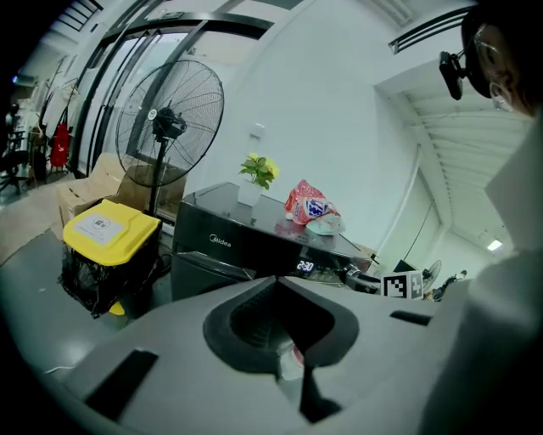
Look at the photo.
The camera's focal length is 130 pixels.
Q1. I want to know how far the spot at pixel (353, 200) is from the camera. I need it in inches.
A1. Somewhere near 45.9 inches.

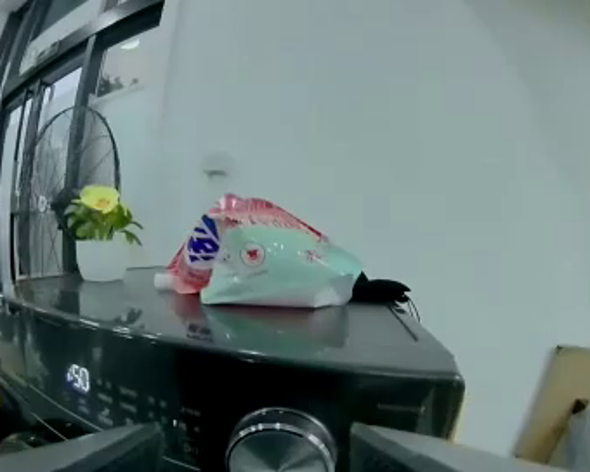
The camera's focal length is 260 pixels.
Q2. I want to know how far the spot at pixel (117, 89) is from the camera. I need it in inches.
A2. Somewhere near 61.4 inches.

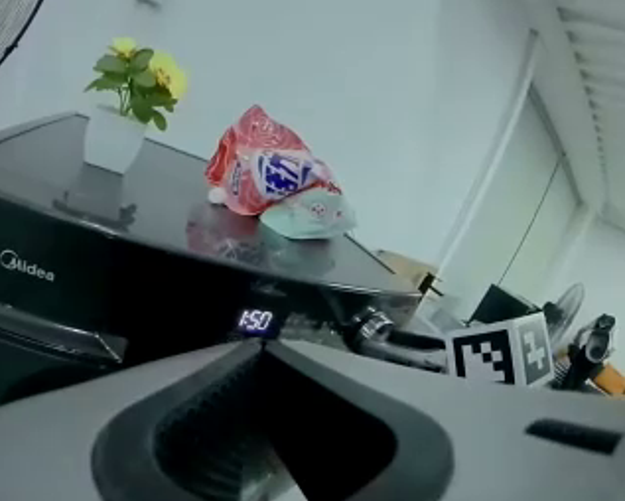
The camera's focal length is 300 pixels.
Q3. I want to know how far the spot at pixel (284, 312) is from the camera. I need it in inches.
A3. Somewhere near 11.8 inches.

